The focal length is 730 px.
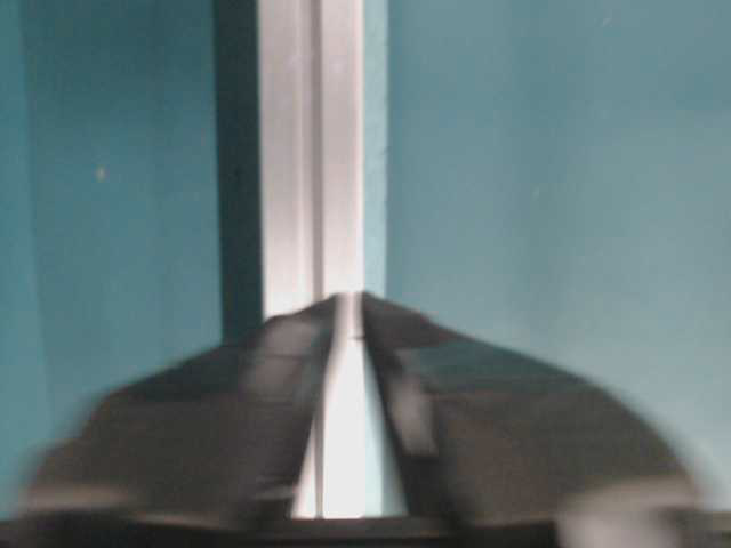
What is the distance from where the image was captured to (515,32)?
24.8cm

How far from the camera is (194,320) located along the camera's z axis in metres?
0.26

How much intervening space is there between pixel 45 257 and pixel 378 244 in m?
0.12

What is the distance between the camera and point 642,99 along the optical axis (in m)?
0.25

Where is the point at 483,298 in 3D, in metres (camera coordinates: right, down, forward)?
(0.048, 0.011, 0.263)

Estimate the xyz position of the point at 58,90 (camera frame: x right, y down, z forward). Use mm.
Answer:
(-100, -61, 248)

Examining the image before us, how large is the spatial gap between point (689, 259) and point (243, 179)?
16.1 cm

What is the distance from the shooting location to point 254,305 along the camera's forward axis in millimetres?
261

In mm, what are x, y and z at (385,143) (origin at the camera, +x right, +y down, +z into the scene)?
(12, -44, 254)

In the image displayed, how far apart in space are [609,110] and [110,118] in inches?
6.79

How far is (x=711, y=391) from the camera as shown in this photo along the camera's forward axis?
26.5cm

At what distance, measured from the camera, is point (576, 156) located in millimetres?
254

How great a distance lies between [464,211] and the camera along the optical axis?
0.855ft

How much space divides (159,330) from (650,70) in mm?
195

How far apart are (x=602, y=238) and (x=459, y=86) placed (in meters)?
0.07

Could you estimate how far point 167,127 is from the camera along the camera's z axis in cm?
25.1

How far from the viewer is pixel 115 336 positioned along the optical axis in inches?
10.23

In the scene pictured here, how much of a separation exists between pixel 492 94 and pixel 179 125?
0.11 metres
